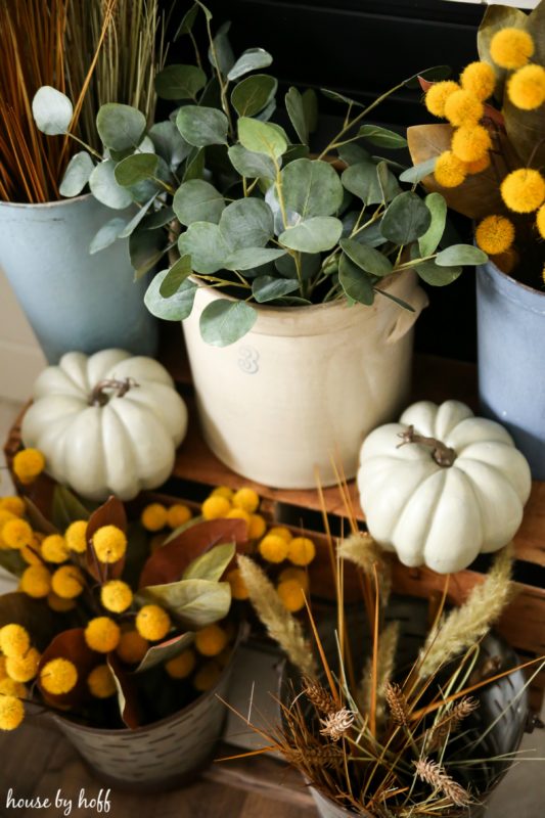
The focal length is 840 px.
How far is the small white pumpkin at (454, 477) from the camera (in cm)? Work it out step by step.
Endpoints: (356, 482), (531, 482)
Real span ~ 17.3 cm
Span in the image = 531 - 356 = 175 px
Depth = focal length * real span / span in the image = 840 * 17.3 / 175 = 83.0 cm
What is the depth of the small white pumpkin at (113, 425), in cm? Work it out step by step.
Endpoints: (20, 426), (187, 426)
Real span ~ 18.7 cm
Span in the image = 187 - 20 = 167 px
Depth = focal length * real span / span in the image = 840 * 18.7 / 167 = 94.1 cm
